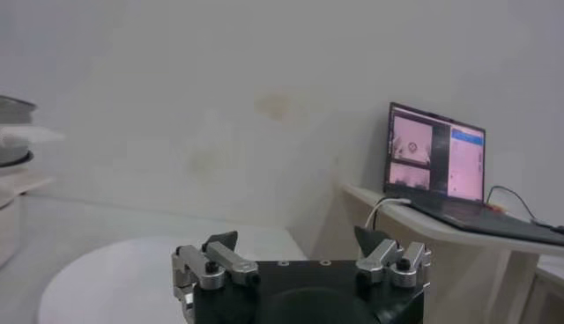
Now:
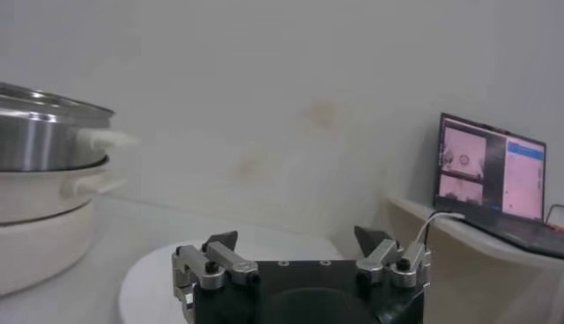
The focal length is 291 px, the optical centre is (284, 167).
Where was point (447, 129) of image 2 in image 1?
[396, 118]
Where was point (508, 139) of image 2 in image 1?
[452, 126]
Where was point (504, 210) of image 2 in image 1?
[449, 194]
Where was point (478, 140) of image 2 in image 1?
[424, 128]
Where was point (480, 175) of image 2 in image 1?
[428, 161]
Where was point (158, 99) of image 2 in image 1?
[99, 92]
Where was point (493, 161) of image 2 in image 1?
[438, 148]
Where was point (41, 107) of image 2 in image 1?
out of view
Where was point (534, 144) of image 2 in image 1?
[475, 131]
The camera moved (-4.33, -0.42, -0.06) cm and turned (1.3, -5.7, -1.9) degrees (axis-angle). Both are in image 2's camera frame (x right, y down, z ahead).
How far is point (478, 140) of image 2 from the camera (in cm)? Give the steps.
Same point in image 1: (424, 128)
Lens distortion: small
Corrected for the turn = (424, 128) rotated by (-1.3, 5.7, 1.9) degrees = (462, 138)
Shift in x = 462 − 478 = -16 px
Pixels from centre = 462 − 284 = 178 px
Depth = (focal length × move right − pixels from centre × move ahead) ÷ shift = (291 × (-4.33) − 178 × (-0.06)) ÷ (-16) = (-1260.03 − (-10.68)) ÷ (-16) = -1249.35 ÷ (-16) = 78.1 cm
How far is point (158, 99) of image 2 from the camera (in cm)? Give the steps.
Same point in image 1: (99, 92)
Lens distortion: small
Corrected for the turn = (99, 92) rotated by (-1.3, 5.7, 1.9) degrees = (140, 98)
Shift in x = 140 − 158 = -18 px
Pixels from centre = 140 − 284 = -144 px
Depth = (focal length × move right − pixels from centre × move ahead) ÷ shift = (291 × (-4.33) − (-144) × (-0.06)) ÷ (-18) = (-1260.03 − 8.64) ÷ (-18) = -1268.67 ÷ (-18) = 70.5 cm
